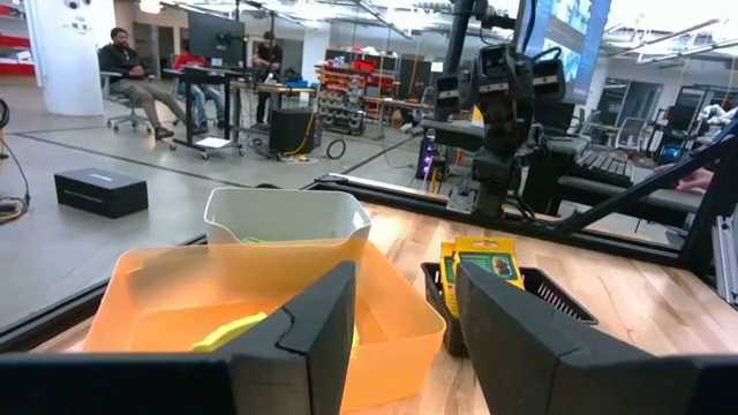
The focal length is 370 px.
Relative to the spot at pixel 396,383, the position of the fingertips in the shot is higher.
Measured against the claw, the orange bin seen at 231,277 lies left.
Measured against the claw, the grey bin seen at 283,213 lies left.
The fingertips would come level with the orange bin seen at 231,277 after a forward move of 24.9 centimetres.
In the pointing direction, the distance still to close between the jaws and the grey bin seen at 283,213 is 37.2 centimetres.
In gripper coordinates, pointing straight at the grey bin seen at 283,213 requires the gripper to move down.
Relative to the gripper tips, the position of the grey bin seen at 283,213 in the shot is higher.
